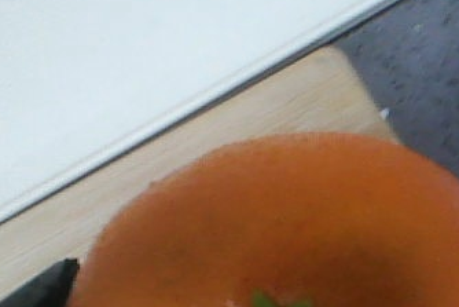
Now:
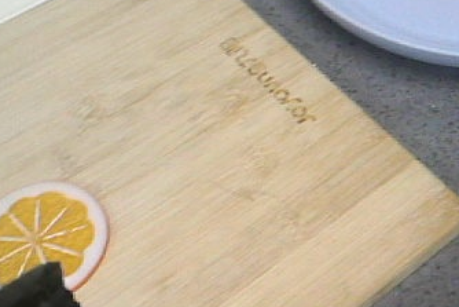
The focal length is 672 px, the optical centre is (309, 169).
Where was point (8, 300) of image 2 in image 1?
on the gripper
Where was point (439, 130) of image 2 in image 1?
out of view
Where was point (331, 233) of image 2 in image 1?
out of view
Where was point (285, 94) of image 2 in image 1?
out of view
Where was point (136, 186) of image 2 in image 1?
out of view
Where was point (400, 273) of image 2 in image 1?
out of view
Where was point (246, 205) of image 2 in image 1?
out of view
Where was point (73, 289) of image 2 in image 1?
out of view
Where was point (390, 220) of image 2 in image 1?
out of view
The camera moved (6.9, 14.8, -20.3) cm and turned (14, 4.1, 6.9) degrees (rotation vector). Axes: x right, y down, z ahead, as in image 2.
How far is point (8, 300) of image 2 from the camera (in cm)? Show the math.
In image 1: it moves with the camera, so can't triangulate
Estimated depth ≈ 8.9 cm
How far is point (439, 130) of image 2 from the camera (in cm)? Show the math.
In image 1: out of view, so can't triangulate
Estimated depth ≈ 34.2 cm
